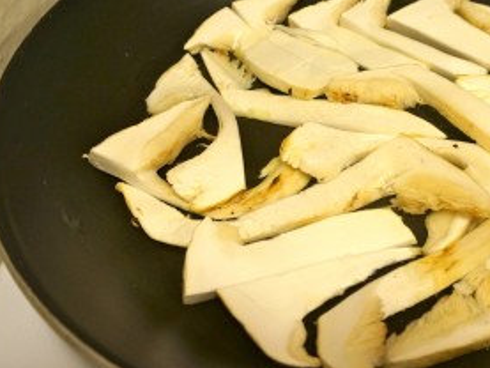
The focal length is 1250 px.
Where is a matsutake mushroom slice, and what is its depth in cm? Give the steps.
Pixel: (370, 186)
Endpoints: (232, 222), (476, 183)
Apparent size = √((476 − 232)² + (222 − 183)²) = 247 px
Real size ≈ 8.8 cm
Distance from the camera = focal length × real size / apparent size = 1250 × 8.8 / 247 = 44.5 cm
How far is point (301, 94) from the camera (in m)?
0.48
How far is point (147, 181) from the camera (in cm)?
44.3
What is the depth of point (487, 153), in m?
0.46
